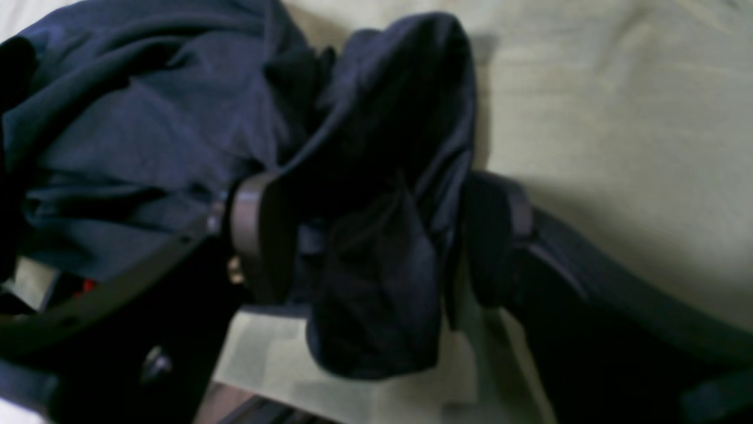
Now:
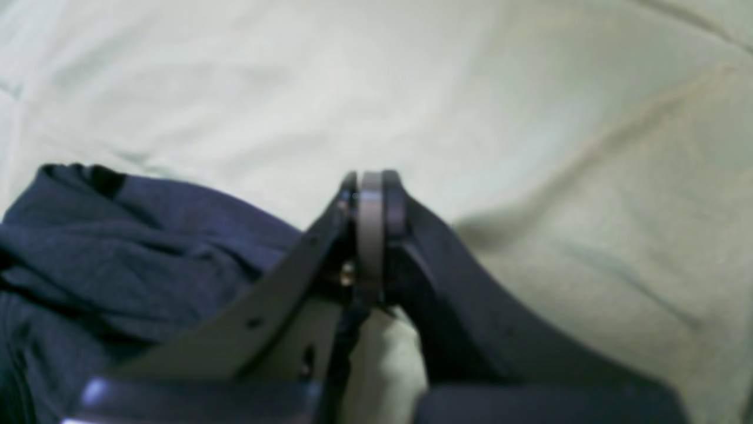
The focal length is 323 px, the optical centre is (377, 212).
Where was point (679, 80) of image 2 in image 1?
out of view
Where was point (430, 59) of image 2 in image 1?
out of view
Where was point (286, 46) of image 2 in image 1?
out of view
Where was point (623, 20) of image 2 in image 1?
out of view
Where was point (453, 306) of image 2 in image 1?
on the gripper
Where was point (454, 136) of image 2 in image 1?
out of view
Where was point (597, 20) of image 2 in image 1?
out of view
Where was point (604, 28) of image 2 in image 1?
out of view
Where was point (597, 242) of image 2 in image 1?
out of view
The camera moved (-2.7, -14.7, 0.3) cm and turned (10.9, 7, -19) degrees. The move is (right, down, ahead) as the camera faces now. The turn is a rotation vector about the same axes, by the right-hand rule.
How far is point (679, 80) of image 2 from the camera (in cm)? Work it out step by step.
In image 1: out of view, so can't triangulate
Depth ≈ 18.2 cm
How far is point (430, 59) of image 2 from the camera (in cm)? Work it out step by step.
In image 1: out of view, so can't triangulate
Depth ≈ 21.7 cm
